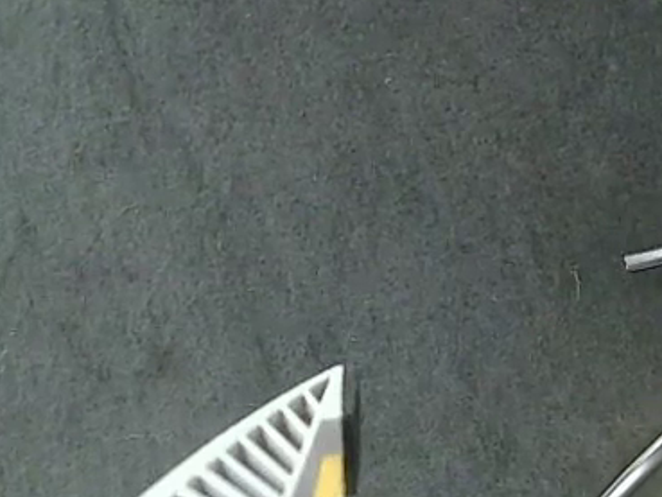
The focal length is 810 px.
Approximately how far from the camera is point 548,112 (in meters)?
0.235

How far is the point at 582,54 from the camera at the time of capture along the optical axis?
0.234m

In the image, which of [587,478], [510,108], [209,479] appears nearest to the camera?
[209,479]

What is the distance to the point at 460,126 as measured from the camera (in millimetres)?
243

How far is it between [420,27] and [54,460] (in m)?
0.181

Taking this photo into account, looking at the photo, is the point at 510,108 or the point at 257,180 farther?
the point at 257,180

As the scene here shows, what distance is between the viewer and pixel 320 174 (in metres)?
0.257

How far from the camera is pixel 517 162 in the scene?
9.25 inches

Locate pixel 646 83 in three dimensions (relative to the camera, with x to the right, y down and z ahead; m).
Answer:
(0.089, -0.047, 0.226)

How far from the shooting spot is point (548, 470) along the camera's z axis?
0.216 meters

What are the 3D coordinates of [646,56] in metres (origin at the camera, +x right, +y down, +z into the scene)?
(0.090, -0.055, 0.227)

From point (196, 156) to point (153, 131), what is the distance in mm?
20

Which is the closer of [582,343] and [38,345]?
[582,343]

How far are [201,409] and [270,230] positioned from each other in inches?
2.34

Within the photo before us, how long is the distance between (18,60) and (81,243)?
0.076 metres

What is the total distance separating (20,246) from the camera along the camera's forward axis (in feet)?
0.958

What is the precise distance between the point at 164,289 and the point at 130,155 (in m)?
0.049

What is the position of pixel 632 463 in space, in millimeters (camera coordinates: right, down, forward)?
(79, 57, 209)

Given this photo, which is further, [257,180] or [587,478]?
[257,180]

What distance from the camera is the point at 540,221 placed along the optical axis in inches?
9.03

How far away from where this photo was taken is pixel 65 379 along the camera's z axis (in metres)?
0.276

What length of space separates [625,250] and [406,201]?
6.5 cm

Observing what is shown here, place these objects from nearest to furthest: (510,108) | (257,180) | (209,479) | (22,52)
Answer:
(209,479) → (510,108) → (257,180) → (22,52)
